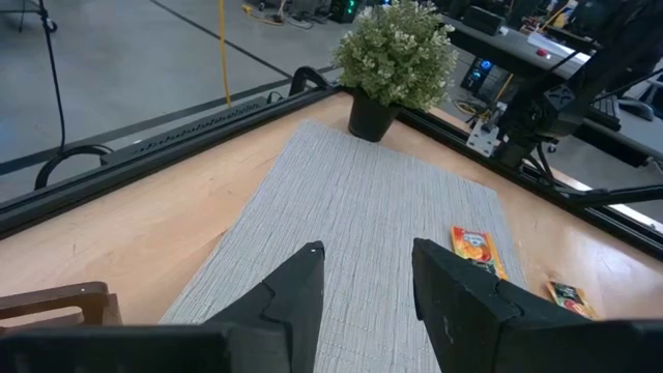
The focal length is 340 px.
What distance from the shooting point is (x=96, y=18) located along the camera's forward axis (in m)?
2.639

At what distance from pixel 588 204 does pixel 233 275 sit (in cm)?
61.8

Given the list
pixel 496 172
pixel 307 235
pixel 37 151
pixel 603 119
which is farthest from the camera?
pixel 37 151

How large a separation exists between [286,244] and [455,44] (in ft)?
3.281

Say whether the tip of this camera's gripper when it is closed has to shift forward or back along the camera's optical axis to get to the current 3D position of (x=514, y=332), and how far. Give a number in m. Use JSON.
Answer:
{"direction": "back", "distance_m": 0.054}

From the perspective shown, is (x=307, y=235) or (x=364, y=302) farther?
(x=307, y=235)

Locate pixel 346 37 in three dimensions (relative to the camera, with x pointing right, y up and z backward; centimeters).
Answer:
(1.8, 22.0, -48.4)

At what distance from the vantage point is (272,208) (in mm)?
386

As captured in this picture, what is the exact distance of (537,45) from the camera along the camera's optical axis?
114.6 centimetres

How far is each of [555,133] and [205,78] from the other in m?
2.401

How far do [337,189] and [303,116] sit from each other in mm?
189

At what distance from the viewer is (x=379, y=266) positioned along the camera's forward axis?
1.206ft

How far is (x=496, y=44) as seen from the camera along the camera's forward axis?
3.294 ft

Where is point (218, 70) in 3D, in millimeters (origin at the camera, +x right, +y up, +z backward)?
(-902, 924, -2591)

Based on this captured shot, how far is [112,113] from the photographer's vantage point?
181.4cm

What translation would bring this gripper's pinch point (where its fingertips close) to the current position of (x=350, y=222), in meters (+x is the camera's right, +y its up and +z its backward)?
(0.010, -0.020, -0.299)

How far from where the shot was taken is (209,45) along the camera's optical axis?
9.545 ft

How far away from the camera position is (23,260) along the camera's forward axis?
257 mm

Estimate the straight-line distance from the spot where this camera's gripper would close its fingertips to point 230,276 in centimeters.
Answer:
22.8

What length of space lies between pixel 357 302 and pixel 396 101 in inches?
11.99

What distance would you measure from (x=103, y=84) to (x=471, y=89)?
3.297 meters

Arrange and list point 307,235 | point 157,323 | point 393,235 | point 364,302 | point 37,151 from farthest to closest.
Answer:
point 37,151 > point 393,235 > point 307,235 > point 364,302 > point 157,323

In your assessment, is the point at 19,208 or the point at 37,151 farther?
the point at 37,151

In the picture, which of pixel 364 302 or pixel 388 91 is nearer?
pixel 364 302

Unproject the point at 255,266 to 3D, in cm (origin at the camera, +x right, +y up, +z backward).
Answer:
(-7.5, -7.3, -31.9)

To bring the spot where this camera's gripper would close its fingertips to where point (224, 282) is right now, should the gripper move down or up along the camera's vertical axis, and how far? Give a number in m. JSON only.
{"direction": "down", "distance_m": 0.063}

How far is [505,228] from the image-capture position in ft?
1.645
